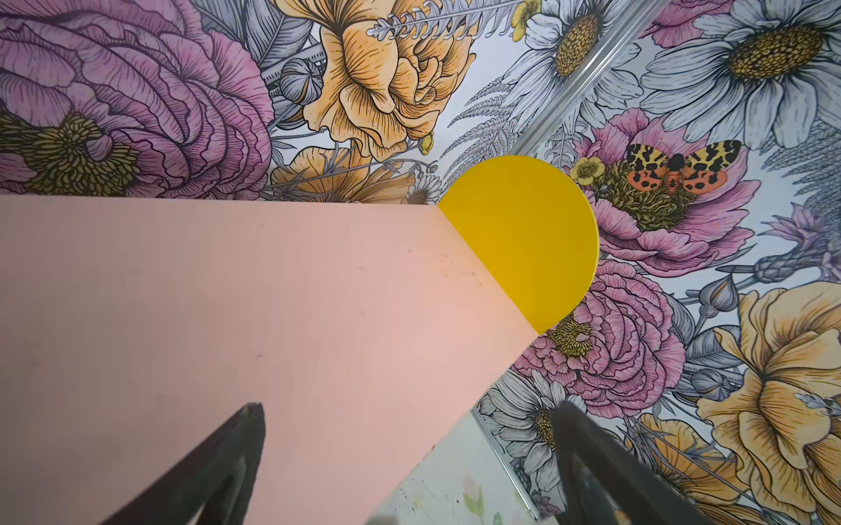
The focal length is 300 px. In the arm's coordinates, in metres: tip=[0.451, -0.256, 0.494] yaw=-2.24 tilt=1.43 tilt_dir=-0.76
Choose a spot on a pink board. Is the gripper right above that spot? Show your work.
Pink board: pixel (176, 310)
Going straight down, the gripper lands at: (317, 498)
Error right in the picture ≈ -0.091 m
Error up in the picture ≈ 0.058 m
Picture right, in the arm's axes = (cos(yaw), sin(yaw)) = (cos(-2.24), sin(-2.24)) = (-0.620, -0.784)
Picture up, in the arm's axes = (-sin(yaw), cos(yaw)) = (0.784, -0.620)
Move = error right × picture right + error up × picture up = -0.091 × (-0.620, -0.784) + 0.058 × (0.784, -0.620) = (0.102, 0.035) m
Target = tip + move = (0.451, -0.256) + (0.102, 0.035) = (0.553, -0.221) m
Length of the move = √(0.102² + 0.035²) = 0.108 m
Lined up (within 0.02 m)? 0.108 ≥ 0.02, so no
